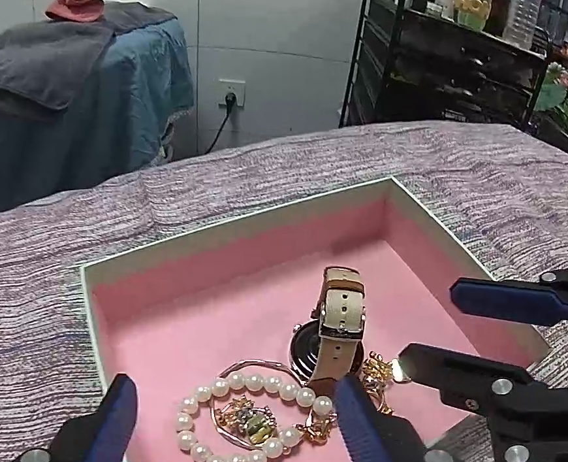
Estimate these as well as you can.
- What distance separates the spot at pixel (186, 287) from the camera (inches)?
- That's 8.8 in.
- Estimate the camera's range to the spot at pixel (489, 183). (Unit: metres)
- It's roughly 0.346 m from the lens.
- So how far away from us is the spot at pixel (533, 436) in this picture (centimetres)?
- Roughly 8.9 cm.
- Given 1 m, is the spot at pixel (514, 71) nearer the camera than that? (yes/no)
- yes
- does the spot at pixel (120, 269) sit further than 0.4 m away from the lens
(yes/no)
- no
